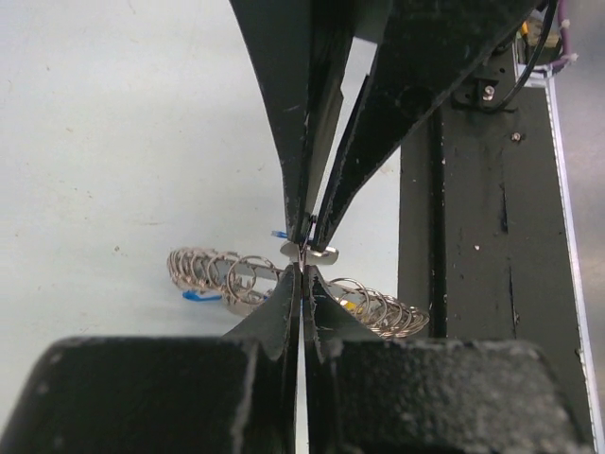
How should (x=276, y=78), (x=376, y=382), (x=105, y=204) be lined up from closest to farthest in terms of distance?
(x=376, y=382) → (x=276, y=78) → (x=105, y=204)

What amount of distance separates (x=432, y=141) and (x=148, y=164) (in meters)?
0.286

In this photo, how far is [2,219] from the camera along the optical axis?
320 mm

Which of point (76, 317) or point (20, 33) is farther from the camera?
point (20, 33)

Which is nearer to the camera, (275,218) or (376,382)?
(376,382)

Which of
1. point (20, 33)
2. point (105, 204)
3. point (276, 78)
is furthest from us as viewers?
point (20, 33)

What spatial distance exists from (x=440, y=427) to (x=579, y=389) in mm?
372

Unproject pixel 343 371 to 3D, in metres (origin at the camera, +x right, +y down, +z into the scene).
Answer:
(0.004, 0.013, 0.034)

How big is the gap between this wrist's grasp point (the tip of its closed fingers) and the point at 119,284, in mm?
225

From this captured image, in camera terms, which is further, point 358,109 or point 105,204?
point 105,204

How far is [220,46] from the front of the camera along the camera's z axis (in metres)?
0.395

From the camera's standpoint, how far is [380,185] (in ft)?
1.180

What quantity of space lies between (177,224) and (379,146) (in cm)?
26.7

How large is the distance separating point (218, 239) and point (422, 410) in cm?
31.0

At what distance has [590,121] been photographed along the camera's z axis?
0.396 metres

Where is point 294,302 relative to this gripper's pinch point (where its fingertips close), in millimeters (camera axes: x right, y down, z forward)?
(-1, 3, -45)

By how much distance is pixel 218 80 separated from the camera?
1.251 feet

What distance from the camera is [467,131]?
1.248 ft

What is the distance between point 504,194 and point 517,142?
6.4cm

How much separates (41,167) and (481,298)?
418 millimetres

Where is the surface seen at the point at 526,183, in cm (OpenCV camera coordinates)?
(22.0, -4.7, 36.6)

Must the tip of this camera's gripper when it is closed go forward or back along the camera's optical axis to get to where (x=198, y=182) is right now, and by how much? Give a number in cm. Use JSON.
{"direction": "forward", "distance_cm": 19.5}

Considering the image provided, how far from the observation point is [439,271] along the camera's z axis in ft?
1.114

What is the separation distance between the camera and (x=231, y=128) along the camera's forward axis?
1.198 ft

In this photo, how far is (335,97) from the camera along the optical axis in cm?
12.2

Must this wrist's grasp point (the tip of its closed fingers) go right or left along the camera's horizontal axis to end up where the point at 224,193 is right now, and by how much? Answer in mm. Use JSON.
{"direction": "left", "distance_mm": 74}

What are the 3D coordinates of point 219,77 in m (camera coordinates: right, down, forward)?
(-0.090, -0.159, 0.383)
